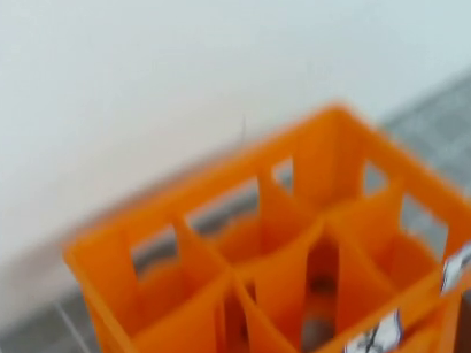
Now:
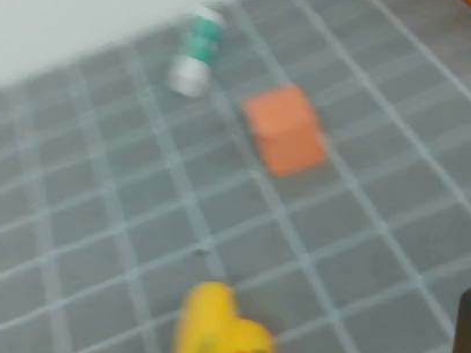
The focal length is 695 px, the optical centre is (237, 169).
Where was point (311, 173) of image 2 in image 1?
out of view
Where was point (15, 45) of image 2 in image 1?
out of view
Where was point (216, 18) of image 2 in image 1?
out of view
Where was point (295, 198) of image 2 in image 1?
out of view
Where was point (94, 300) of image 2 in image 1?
out of view
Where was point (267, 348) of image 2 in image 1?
out of view
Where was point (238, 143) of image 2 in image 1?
out of view
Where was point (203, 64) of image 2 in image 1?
out of view
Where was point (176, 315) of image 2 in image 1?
out of view
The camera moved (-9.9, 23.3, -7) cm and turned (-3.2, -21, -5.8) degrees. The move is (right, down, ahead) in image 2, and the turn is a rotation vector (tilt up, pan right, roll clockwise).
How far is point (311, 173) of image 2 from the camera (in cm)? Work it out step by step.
Match in image 1: out of view, so can't triangulate
Estimated depth ≈ 44.8 cm
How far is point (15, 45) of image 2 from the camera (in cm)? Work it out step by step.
Match in image 1: out of view, so can't triangulate
Estimated depth ≈ 57.3 cm
